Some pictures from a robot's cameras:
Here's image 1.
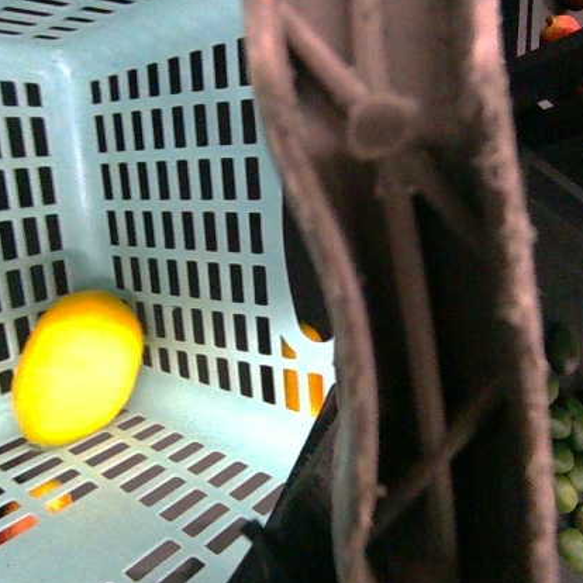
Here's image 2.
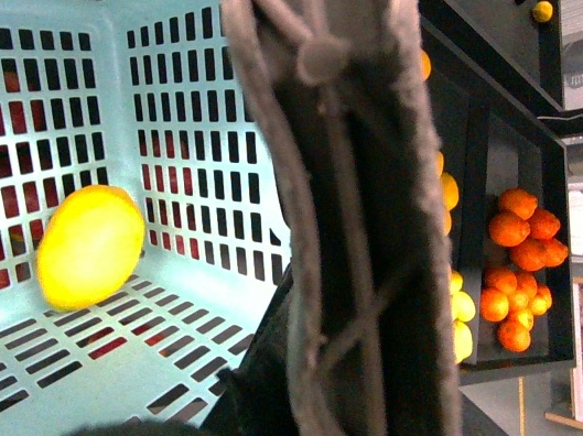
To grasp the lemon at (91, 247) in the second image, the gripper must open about 64 mm.
